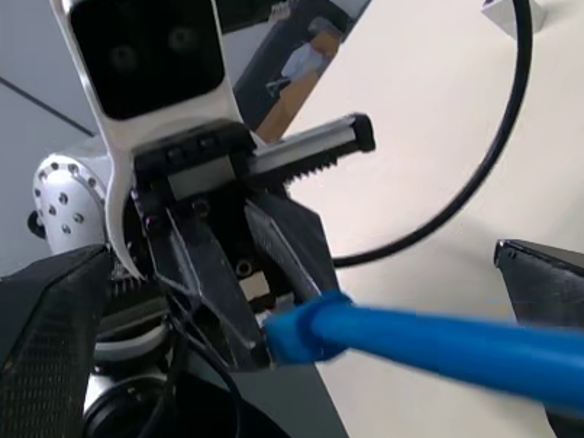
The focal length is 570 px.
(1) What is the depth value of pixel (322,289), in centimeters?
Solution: 12.6
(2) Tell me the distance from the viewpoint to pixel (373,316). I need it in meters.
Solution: 0.068
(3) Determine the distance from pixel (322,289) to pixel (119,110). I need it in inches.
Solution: 3.2
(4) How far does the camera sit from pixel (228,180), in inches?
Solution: 6.5
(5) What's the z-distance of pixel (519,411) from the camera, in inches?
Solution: 9.3
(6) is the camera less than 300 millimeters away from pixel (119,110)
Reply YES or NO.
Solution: YES.
